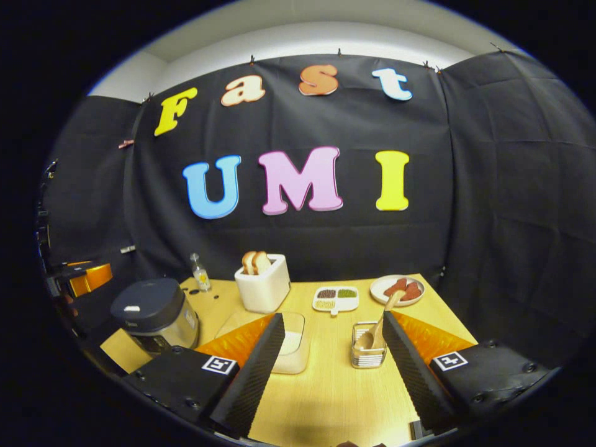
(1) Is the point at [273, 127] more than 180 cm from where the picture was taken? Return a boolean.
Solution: false
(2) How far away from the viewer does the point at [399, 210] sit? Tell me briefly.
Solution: Somewhere near 85.1 cm.
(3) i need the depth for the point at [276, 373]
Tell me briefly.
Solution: 33.2 cm from the camera.
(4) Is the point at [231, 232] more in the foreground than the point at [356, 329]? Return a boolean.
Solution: false
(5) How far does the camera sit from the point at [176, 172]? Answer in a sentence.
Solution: Its depth is about 86.4 cm.
